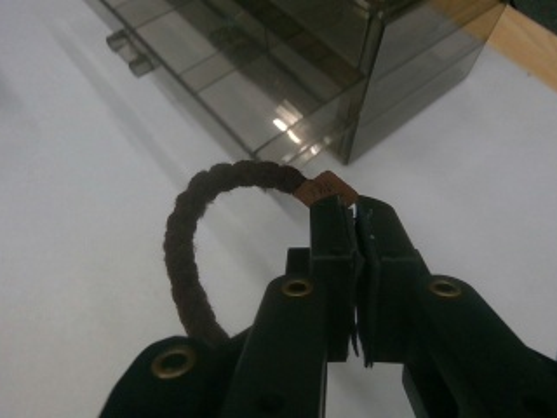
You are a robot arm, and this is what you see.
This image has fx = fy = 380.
Measured in 3D, the distance from the point at (32, 324) to the point at (140, 103) is 5.9in.
The depth offset of the point at (136, 235) relative to the point at (277, 319) is 6.2in.
The depth of the point at (261, 218) is 8.9in.
The depth of the point at (30, 143) is 9.9in.
The real-world distance between the point at (136, 235) and the point at (261, 218) is approximately 2.8in.
The point at (32, 324) appears at a camera distance of 7.8in.
